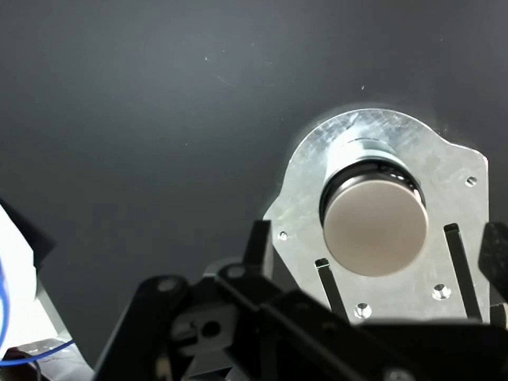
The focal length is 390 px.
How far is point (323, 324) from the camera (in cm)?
8.7
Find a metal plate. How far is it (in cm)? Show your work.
Position in the image: (442, 163)
Endpoints: (264, 216), (488, 214)
Apparent size = sqrt((488 - 264)^2 + (216 - 214)^2) = 224 px
True size ≈ 18.4 cm
Depth = focal length * true size / apparent size = 390 * 18.4 / 224 = 32.0 cm
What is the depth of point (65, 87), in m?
0.341
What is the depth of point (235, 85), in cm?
32.4
